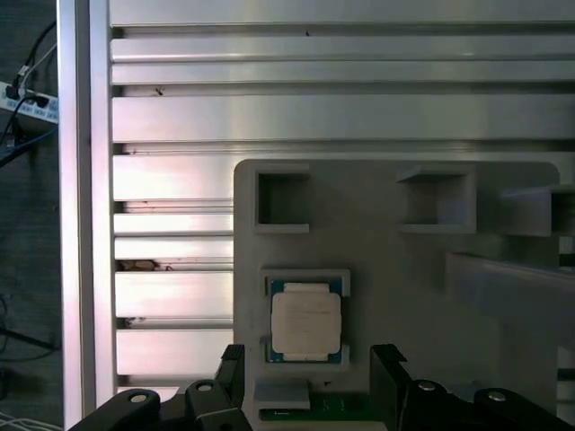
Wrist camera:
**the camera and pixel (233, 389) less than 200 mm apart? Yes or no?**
Yes

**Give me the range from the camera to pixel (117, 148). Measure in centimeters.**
24.4 cm

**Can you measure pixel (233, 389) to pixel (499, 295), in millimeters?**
140 mm

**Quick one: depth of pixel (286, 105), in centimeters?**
24.1 cm

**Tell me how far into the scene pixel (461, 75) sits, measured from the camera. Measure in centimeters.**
24.1 cm

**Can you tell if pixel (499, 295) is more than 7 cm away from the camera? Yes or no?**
Yes

